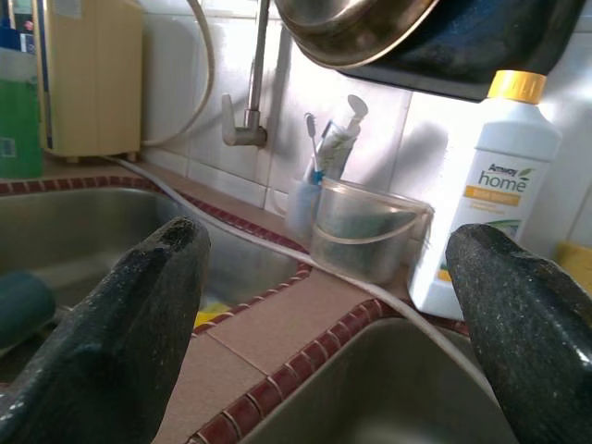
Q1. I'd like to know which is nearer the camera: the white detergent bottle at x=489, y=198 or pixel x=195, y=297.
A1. pixel x=195, y=297

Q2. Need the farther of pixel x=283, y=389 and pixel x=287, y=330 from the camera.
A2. pixel x=287, y=330

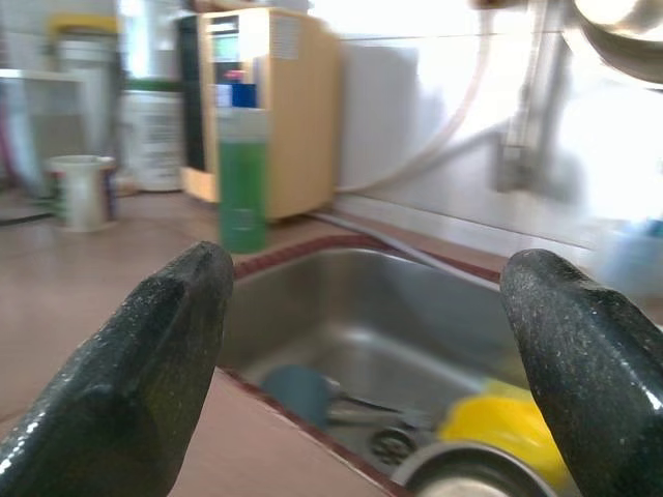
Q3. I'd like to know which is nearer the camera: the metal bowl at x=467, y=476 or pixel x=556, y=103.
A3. the metal bowl at x=467, y=476

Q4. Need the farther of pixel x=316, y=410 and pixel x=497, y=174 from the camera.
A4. pixel x=497, y=174

